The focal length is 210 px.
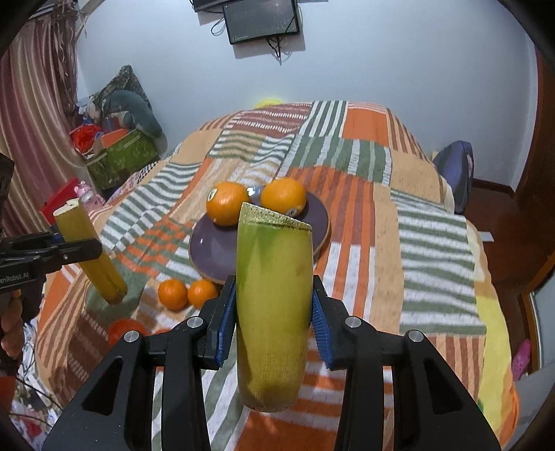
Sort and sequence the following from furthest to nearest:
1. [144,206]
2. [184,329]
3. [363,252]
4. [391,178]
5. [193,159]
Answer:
1. [193,159]
2. [144,206]
3. [391,178]
4. [363,252]
5. [184,329]

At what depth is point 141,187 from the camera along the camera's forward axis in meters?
0.41

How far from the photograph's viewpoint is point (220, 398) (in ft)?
0.46

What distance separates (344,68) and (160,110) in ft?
4.25

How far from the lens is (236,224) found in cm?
30.8

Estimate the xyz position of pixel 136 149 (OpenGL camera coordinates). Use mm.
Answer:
(-989, 594, -1263)

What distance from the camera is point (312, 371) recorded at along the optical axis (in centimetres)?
15.2

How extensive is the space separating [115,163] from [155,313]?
139.2 centimetres

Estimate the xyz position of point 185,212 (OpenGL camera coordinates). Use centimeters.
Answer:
(-15.6, 3.3, -36.5)

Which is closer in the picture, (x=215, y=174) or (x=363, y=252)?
(x=363, y=252)

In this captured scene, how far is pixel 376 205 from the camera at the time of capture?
0.29m

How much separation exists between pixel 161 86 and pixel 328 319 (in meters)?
1.69

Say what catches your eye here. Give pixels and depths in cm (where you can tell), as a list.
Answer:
- purple plate (212, 253): 27.7 cm
- green box (121, 156): 115.4 cm
- screen (260, 20)
- red tomato (125, 329)
- patchwork bedspread (364, 215): 27.7 cm

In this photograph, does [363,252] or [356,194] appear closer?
[363,252]

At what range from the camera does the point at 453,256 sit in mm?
205

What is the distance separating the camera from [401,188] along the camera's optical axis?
0.35 metres

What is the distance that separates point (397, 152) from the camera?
0.39 metres

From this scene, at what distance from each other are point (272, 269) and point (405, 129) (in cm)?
60.5
